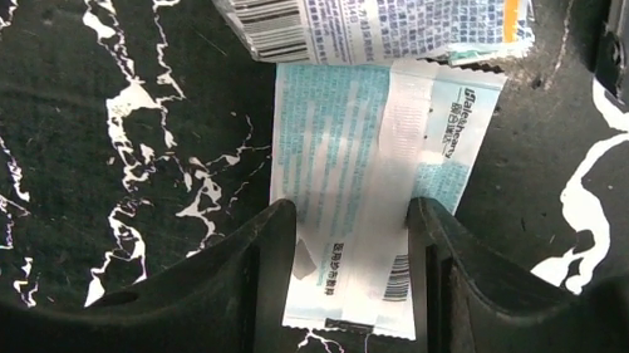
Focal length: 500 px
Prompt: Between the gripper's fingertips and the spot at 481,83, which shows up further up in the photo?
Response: The spot at 481,83 is further up in the photo.

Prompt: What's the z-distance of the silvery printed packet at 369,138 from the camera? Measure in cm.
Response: Depth: 14 cm.

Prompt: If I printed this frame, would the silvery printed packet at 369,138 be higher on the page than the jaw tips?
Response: Yes.

